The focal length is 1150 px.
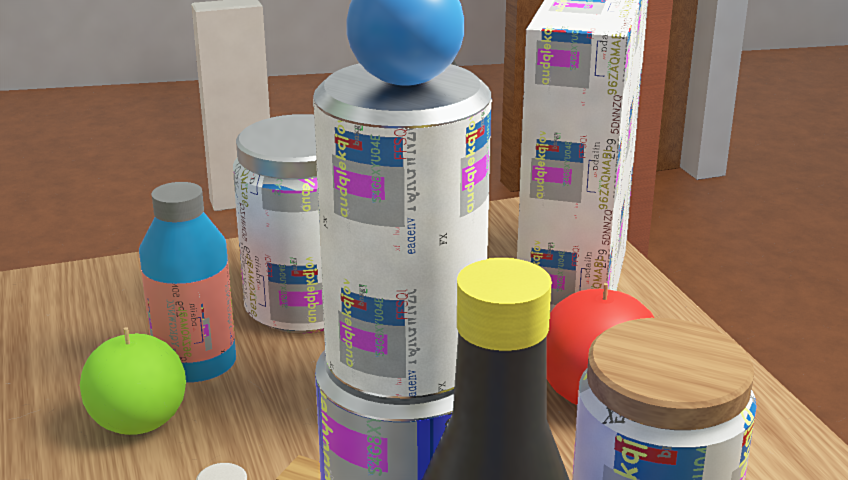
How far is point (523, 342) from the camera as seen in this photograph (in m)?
0.360

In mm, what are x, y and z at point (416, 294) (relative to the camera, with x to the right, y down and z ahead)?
(-3, 20, 428)

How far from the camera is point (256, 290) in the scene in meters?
0.766

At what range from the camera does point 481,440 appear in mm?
376

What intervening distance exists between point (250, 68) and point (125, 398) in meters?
2.330

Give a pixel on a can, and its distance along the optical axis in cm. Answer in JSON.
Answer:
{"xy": [399, 224], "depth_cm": 41.5}

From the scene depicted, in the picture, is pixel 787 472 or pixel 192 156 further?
pixel 192 156

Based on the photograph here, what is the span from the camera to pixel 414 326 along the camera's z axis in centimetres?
43.4

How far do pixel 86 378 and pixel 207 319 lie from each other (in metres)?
0.085

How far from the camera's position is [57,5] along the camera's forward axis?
3.787 meters

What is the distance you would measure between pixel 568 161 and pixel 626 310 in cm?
9.7

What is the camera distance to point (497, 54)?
4119 mm

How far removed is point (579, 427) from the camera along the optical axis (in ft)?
1.757

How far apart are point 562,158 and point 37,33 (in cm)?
347.1

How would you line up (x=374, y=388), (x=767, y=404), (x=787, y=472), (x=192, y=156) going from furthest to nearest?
1. (x=192, y=156)
2. (x=767, y=404)
3. (x=787, y=472)
4. (x=374, y=388)

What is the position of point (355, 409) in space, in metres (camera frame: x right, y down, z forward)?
(-0.027, 0.067, 0.455)

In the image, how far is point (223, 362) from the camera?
729mm

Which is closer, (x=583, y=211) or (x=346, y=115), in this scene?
(x=346, y=115)

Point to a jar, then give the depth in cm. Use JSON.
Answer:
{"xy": [664, 404], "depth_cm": 49.3}
